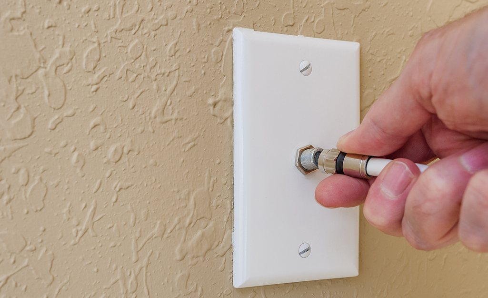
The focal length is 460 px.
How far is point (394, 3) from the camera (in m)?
0.245
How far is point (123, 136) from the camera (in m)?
0.195
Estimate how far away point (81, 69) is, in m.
0.187
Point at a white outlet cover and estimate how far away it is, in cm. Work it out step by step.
Location: (273, 149)
Opposite edges: (285, 282), (291, 36)
Size in pixels = √((291 − 285)² + (282 − 36)²) = 246 px
True size ≈ 11.4 cm
Distance = focal length × true size / size in pixels = 460 × 11.4 / 246 = 21.3 cm
